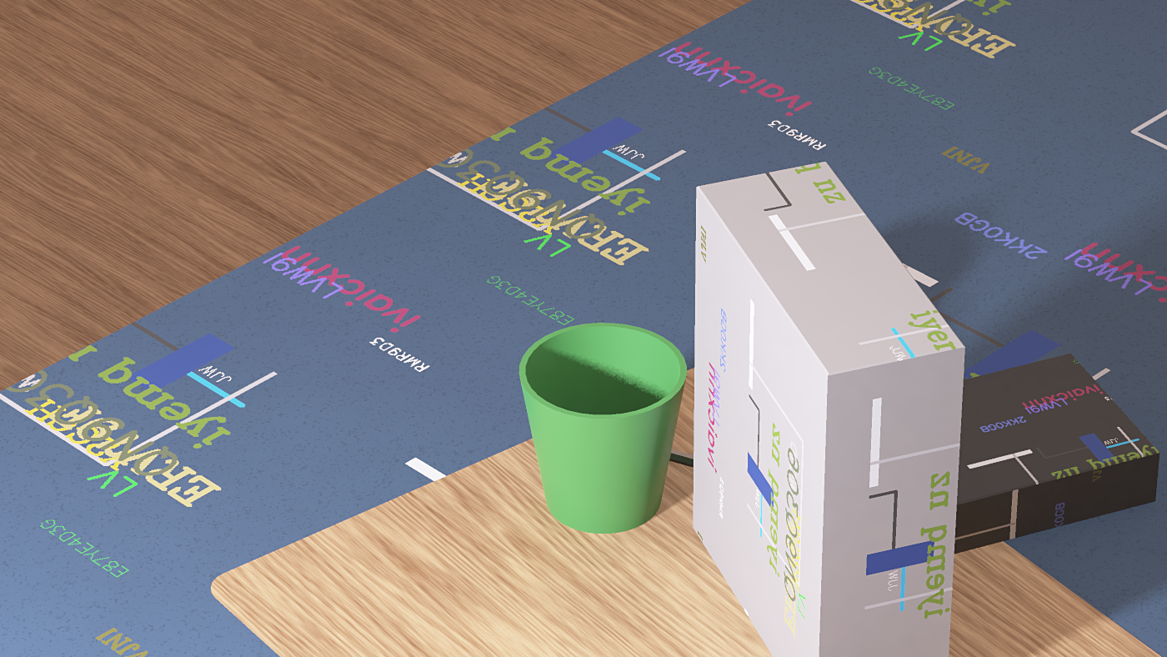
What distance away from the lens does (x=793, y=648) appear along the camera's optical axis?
1930mm

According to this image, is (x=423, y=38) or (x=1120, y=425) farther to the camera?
(x=423, y=38)

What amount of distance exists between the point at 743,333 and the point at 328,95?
1.813m

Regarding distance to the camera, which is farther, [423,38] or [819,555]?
[423,38]

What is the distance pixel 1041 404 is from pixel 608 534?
0.222 metres

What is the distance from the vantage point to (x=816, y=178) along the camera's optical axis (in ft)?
6.363

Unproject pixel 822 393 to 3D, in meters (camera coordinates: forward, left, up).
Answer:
(1.823, -0.102, -0.028)

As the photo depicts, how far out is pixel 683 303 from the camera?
2.205 meters

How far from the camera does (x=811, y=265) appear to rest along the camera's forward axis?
6.169ft

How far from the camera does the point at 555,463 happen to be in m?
2.021

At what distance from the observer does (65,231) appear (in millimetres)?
3513

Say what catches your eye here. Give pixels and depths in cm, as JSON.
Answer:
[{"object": "cup", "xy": [603, 422], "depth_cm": 199.1}]

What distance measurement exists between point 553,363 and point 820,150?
0.332 meters

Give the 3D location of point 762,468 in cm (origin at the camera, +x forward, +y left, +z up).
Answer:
(192.3, -8.1, -6.3)

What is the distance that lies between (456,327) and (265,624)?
0.850 ft

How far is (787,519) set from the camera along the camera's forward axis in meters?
1.903

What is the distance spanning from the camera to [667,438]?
2.022 m
